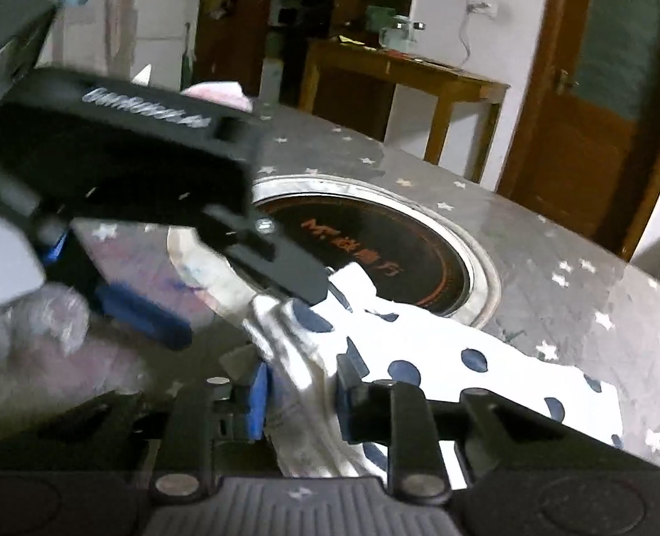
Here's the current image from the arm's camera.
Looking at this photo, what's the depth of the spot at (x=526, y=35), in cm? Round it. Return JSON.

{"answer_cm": 179}

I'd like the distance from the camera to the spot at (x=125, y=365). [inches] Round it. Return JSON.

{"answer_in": 9}

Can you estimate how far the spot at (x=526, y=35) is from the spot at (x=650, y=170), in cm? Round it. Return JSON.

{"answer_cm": 99}

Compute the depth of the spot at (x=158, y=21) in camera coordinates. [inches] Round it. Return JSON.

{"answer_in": 109}

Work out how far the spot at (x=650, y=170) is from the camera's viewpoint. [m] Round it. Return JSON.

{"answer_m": 1.74}

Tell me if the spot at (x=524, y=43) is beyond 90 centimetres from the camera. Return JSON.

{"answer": true}

